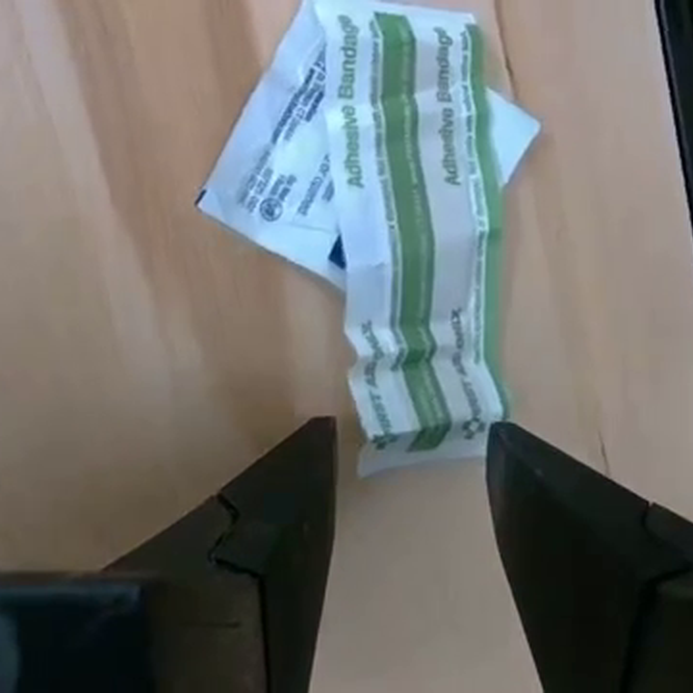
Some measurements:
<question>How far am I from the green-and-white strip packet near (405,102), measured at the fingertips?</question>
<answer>2.5 inches.</answer>
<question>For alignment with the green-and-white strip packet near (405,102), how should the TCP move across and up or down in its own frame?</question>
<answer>0.1 inches left, then 2.3 inches up.</answer>
